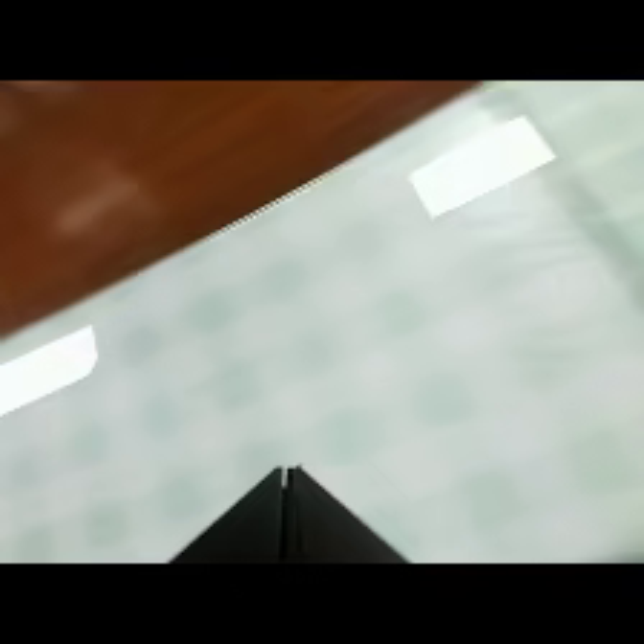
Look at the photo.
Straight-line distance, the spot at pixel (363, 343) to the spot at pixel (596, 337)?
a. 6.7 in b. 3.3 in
a.
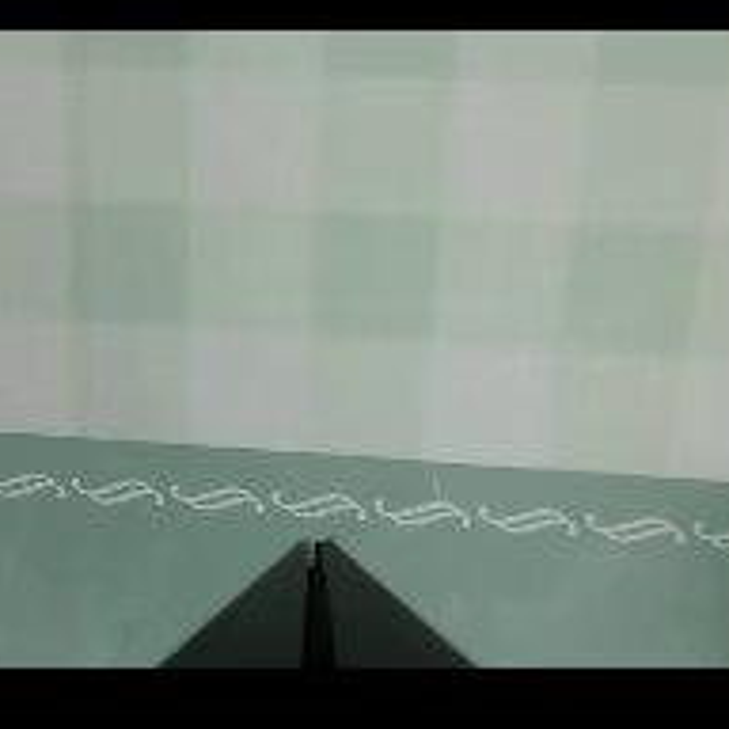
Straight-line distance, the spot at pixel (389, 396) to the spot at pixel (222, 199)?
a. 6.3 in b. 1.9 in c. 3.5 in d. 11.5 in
c.
